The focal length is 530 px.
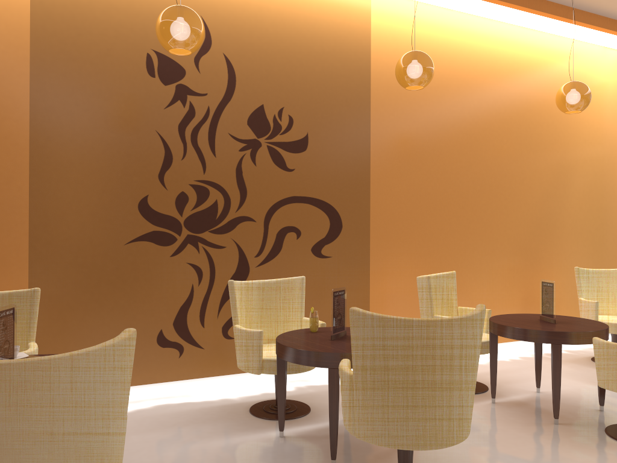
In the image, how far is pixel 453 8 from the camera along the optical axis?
592 centimetres

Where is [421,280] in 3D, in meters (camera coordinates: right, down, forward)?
(0.99, 0.43, 4.71)

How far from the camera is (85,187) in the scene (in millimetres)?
4286

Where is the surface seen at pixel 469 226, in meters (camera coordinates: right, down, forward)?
(1.82, -0.06, 6.06)

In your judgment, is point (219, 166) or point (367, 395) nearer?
point (367, 395)

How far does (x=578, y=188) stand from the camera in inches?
270

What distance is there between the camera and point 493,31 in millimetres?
6227

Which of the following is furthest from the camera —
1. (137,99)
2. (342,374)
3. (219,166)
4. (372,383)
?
(219,166)

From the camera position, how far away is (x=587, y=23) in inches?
248

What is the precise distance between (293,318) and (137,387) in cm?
147

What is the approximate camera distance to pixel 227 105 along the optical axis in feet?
15.8

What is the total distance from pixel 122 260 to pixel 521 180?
4645 millimetres

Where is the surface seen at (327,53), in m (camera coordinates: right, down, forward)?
(0.19, -1.75, 5.26)

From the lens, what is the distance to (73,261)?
425 centimetres

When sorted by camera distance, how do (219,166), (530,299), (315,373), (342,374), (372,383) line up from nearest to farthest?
(372,383), (342,374), (219,166), (315,373), (530,299)

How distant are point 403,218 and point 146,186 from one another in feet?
8.68

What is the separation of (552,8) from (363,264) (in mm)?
3643

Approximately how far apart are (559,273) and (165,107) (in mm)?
5126

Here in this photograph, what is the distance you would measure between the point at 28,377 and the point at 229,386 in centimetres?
328

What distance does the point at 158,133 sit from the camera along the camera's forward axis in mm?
4537

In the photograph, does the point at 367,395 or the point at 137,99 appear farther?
the point at 137,99

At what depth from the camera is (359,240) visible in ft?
17.8

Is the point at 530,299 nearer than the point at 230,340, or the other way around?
the point at 230,340
